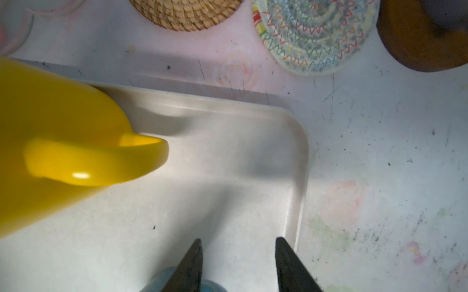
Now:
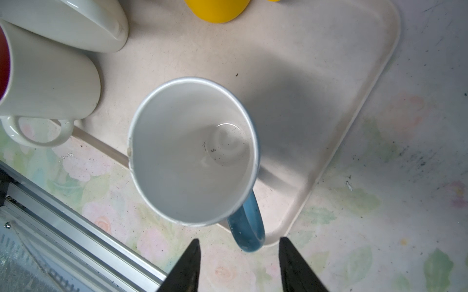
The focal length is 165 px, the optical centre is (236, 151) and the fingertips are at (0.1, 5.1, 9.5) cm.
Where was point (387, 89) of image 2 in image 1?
[319, 184]
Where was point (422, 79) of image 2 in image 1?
[347, 163]
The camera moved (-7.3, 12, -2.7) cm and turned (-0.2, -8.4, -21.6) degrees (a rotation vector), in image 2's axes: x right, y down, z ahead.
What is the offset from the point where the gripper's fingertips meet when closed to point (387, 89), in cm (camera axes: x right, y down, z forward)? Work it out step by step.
Match in image 1: (319, 184)
Lens distortion: small
Corrected for the turn = (319, 184) rotated by (0.2, 8.4, 21.6) degrees = (331, 221)
Shift in y = 221 - 89 = 132 px
Pixels from centre = 221 - 151 = 70 px
Depth = (focal length · move down - pixels from centre · move ahead) / shift = (165 · 12 - 70 · (-2.7)) / 132 = (1980 - (-189)) / 132 = 2169 / 132 = 16.4 cm
Right of the camera ≈ 15.1 cm
Down from the camera ≈ -5.8 cm
Offset = (right, down, depth) - fingertips = (15.1, -5.8, 16.4) - (0.1, 5.1, 9.5) = (15.0, -10.9, 6.9) cm
Would closing now pinch that exact spot? no
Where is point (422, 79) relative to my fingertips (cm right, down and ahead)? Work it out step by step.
Match in image 1: (347, 163)
Lens distortion: small
Corrected for the turn = (347, 163) rotated by (0.2, 8.4, 21.6) degrees = (371, 213)
Shift in y = 213 - 79 = 134 px
Pixels from centre = 213 - 151 = 62 px
Depth = (focal length · move down - pixels from centre · move ahead) / shift = (165 · 12 - 62 · (-2.7)) / 134 = (1980 - (-167.4)) / 134 = 2147.4 / 134 = 16.0 cm
Right of the camera ≈ 18.1 cm
Down from the camera ≈ -6.6 cm
Offset = (right, down, depth) - fingertips = (18.1, -6.6, 16.0) - (0.1, 5.1, 9.5) = (18.0, -11.7, 6.5) cm
Would closing now pinch that exact spot? no
